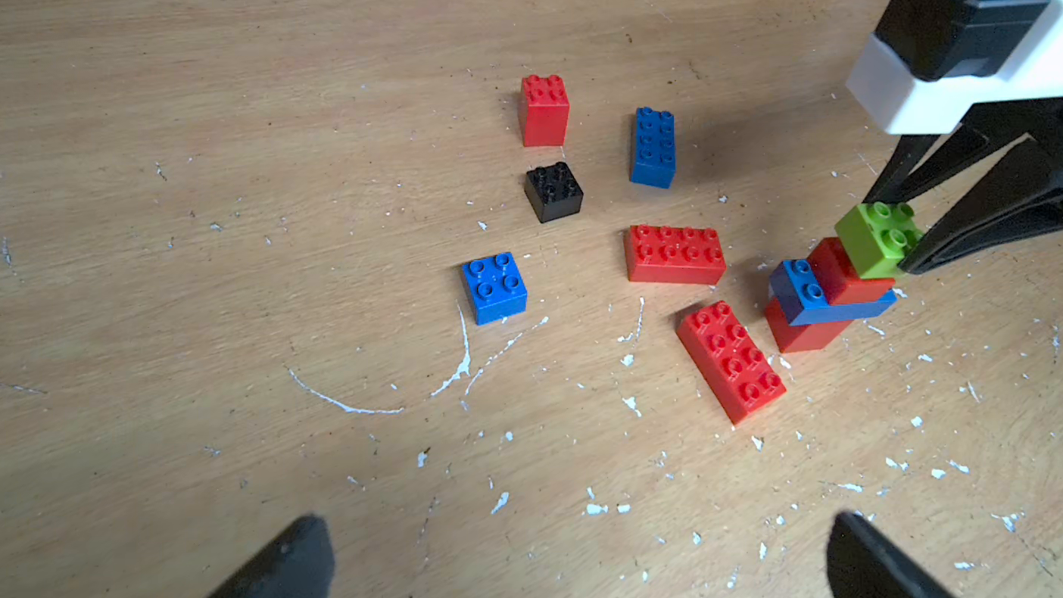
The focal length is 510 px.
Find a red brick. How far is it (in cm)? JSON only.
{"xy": [668, 254], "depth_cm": 33.5}
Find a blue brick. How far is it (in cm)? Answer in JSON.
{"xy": [491, 276], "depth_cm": 30.6}
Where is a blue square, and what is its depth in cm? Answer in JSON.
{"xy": [799, 295], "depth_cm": 28.9}
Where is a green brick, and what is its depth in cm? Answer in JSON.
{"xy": [880, 232], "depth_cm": 25.4}
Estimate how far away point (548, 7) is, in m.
0.514
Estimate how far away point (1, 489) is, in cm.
23.0
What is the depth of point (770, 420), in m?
0.307
